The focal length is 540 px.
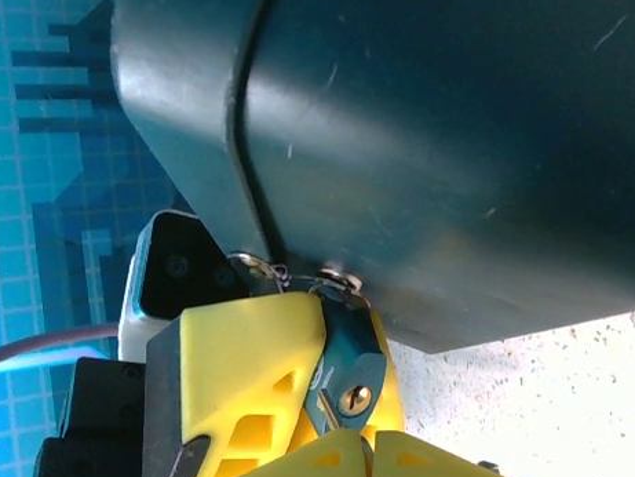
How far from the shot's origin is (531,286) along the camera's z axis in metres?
0.07

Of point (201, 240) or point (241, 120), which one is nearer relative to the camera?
point (241, 120)

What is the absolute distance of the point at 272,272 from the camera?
137 millimetres

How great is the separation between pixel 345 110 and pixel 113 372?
142 millimetres

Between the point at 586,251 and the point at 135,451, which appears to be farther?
the point at 135,451

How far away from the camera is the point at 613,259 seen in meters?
0.06

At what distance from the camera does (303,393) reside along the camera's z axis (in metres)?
0.12

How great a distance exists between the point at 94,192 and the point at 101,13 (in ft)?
0.79

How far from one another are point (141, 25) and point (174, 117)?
0.037 feet

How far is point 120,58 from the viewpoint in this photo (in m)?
0.07

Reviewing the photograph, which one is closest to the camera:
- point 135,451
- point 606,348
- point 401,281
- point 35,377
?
point 401,281

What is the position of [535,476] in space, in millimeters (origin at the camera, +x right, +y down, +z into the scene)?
(104, 114, 246)

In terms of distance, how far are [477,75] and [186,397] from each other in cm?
9.4

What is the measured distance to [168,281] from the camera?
0.20 meters

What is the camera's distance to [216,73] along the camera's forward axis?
0.06 meters

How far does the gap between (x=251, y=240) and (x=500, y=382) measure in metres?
0.20

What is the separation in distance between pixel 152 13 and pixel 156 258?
147 millimetres

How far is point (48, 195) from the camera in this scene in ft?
2.31

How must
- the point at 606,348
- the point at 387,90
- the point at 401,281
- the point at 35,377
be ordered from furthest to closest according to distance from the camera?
the point at 35,377 > the point at 606,348 > the point at 401,281 > the point at 387,90

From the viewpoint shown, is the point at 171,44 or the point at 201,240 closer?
the point at 171,44

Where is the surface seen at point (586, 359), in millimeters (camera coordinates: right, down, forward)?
(109, 49, 209)

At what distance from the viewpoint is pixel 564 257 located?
6.3 centimetres

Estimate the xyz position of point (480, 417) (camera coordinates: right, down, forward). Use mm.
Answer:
(90, 99, 289)
